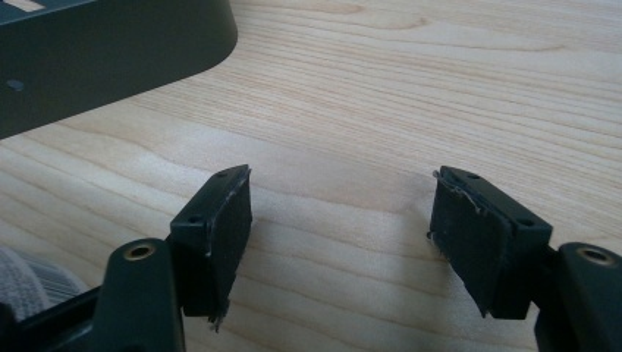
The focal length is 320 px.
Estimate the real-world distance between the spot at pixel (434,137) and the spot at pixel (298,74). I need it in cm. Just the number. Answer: 6.4
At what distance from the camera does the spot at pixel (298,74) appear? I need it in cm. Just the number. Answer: 14.1
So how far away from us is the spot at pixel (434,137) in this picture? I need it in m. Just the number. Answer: 0.122
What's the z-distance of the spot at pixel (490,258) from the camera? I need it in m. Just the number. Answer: 0.066
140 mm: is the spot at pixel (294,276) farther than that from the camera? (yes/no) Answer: no
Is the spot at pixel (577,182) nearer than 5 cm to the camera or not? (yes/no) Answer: no
